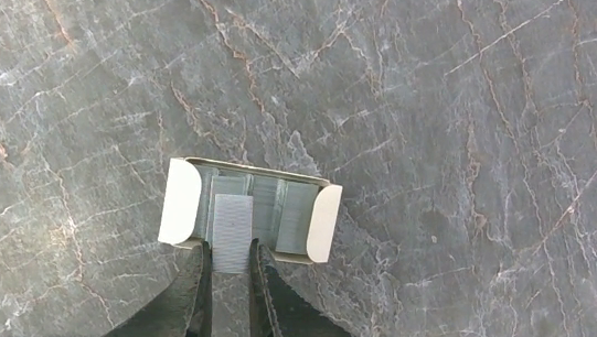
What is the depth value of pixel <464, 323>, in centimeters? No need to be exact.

Its depth is about 22 cm.

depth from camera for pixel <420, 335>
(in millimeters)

I'd say 213 mm.

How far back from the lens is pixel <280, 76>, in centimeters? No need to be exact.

It's about 18 cm away.

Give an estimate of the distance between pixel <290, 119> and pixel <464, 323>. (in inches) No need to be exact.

I'd say 5 in.

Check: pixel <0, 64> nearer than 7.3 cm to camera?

No.

